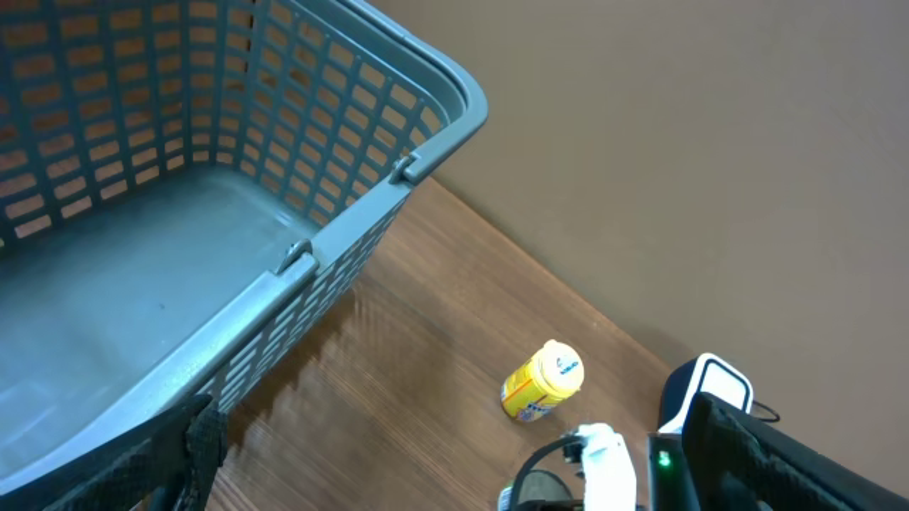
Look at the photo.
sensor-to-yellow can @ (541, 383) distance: 47.5 cm
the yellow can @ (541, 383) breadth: 5.3 cm
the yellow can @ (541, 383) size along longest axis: 10.7 cm
